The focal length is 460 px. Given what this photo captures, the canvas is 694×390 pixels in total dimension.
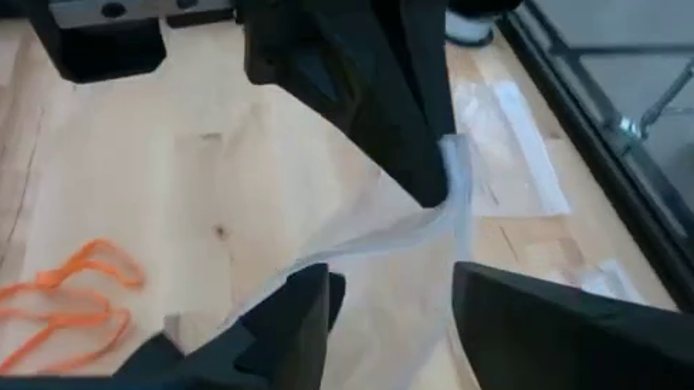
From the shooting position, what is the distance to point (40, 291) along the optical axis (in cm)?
28.9

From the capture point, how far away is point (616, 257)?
353 mm

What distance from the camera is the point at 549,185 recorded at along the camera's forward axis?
39.0cm

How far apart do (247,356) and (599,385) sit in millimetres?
46

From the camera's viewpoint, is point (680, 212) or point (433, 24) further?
point (680, 212)

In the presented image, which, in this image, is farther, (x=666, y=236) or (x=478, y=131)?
(x=478, y=131)

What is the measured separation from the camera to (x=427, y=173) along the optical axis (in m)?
0.125

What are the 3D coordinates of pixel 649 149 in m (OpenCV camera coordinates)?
(0.978, -0.147, 1.480)

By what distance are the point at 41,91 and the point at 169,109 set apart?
11.0 cm

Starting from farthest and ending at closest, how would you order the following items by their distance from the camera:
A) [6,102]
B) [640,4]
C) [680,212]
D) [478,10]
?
[640,4], [680,212], [6,102], [478,10]

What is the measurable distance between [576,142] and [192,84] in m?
0.355

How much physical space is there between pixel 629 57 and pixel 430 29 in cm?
205.8

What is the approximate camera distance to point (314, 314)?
8.4 centimetres

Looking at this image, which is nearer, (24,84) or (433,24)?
(433,24)

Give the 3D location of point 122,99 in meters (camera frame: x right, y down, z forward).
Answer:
(-0.193, -0.082, 0.396)

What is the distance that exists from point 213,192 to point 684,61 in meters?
2.142

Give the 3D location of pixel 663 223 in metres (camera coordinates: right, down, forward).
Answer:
(0.247, 0.022, 0.356)

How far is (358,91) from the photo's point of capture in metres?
0.130

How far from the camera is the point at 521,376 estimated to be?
0.232 feet

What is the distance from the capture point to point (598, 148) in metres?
0.400

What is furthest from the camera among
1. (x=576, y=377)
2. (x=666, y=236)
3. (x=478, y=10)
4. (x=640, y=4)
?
(x=640, y=4)

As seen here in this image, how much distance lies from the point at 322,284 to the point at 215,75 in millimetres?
376

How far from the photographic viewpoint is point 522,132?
42.7 cm
